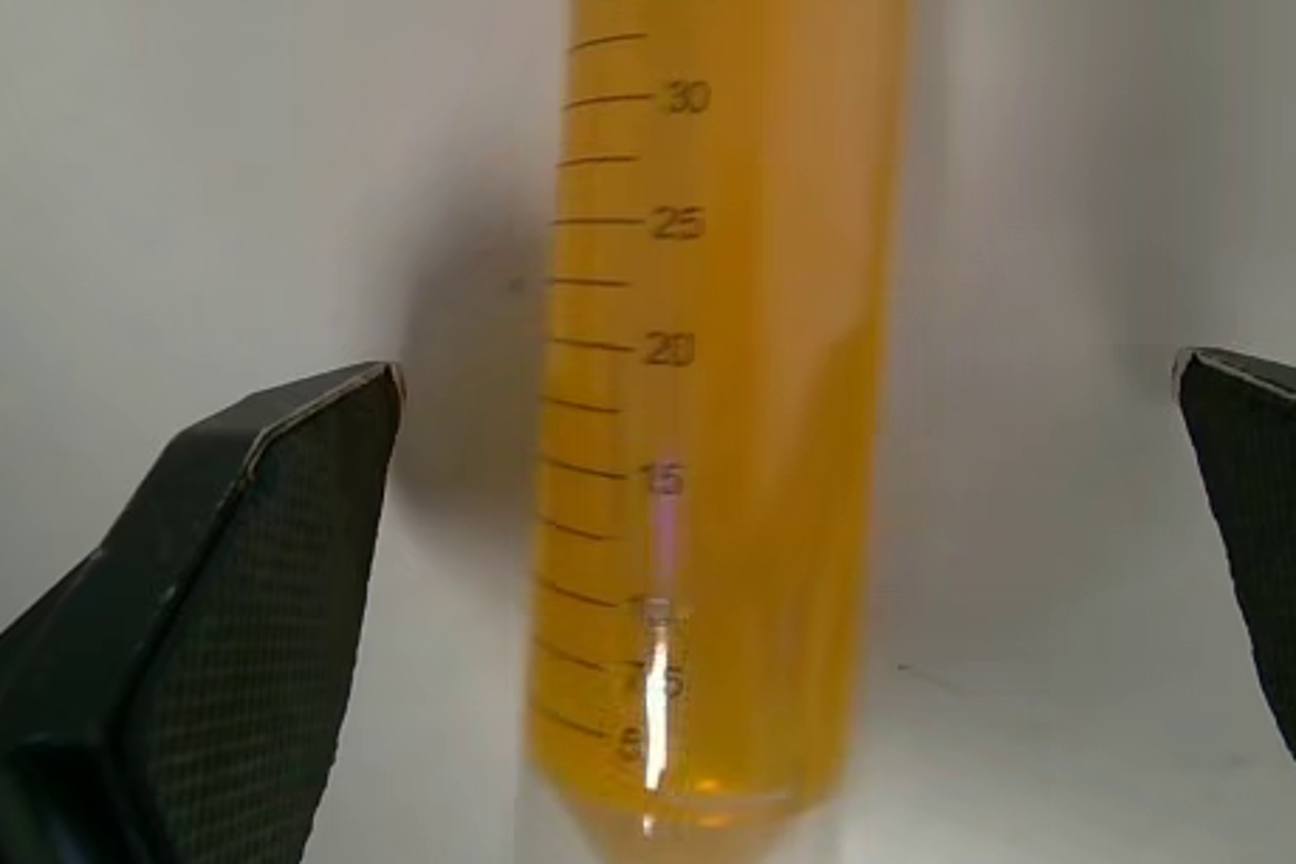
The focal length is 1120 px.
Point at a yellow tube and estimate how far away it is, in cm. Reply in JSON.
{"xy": [718, 247], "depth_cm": 8.8}
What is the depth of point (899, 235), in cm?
10.7
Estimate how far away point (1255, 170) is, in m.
0.11
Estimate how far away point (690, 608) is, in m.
0.09
